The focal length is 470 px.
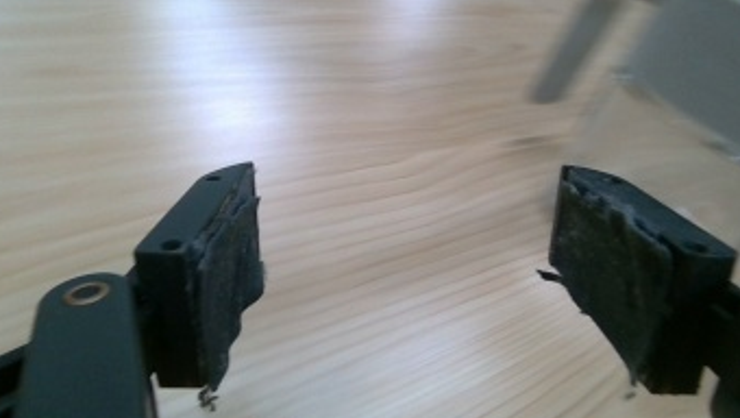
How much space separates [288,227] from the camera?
172 millimetres

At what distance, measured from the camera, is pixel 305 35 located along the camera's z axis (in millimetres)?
284

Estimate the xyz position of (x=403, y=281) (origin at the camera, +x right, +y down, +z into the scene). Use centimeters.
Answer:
(1.2, 2.5, 16.6)

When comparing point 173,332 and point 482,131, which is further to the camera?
point 482,131

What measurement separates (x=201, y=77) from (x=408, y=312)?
0.155 metres

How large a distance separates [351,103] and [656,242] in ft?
0.605

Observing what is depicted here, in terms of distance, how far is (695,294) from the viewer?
0.071m

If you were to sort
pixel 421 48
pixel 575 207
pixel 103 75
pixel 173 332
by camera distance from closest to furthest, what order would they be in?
pixel 173 332 < pixel 575 207 < pixel 103 75 < pixel 421 48

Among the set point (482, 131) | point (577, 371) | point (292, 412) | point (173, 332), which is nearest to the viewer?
point (173, 332)

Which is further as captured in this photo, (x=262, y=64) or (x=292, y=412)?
(x=262, y=64)

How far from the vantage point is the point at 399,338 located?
150mm

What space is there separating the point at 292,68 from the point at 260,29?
0.047 m

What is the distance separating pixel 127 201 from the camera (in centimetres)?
16.5

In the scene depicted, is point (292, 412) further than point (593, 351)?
No

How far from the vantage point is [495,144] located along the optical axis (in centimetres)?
24.1

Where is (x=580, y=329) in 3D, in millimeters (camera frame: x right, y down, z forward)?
(73, 42, 168)

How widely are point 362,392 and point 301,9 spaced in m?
0.256

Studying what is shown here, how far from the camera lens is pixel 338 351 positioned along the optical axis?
14.2 cm

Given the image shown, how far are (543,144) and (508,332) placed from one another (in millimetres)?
127

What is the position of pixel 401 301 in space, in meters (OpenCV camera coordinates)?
(0.010, 0.031, 0.160)

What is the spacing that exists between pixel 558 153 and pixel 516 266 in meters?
0.093

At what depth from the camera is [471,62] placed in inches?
12.05

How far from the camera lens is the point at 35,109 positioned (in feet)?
0.613
